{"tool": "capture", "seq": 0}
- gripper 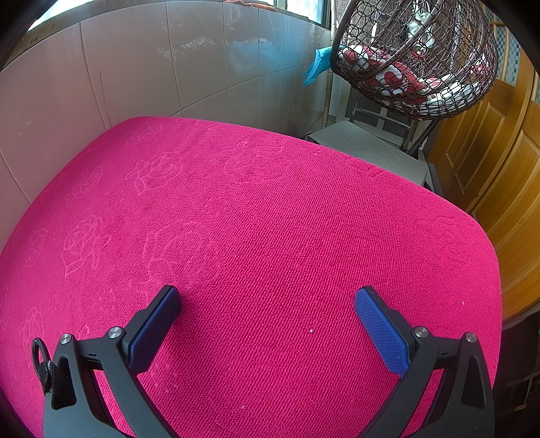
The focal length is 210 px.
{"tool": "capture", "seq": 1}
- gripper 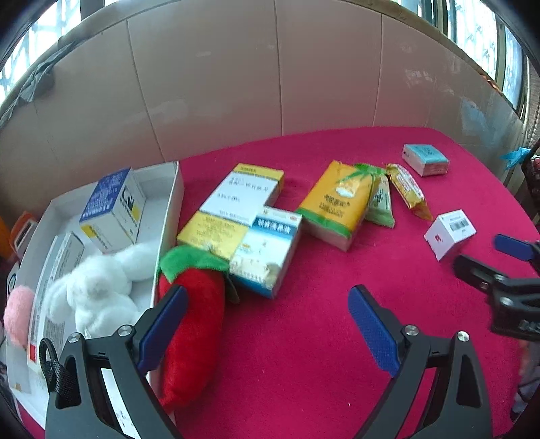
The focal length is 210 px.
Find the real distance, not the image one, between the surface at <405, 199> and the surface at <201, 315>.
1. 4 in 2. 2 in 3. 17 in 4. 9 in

4

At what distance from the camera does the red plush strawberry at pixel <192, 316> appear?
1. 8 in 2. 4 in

2

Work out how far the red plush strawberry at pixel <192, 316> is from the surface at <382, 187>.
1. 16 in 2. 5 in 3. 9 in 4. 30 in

3

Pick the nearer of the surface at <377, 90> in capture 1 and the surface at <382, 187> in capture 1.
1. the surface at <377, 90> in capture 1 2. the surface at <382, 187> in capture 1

2

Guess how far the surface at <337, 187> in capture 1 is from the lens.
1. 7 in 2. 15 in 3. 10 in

1

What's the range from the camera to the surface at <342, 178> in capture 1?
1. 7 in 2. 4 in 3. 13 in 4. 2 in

1

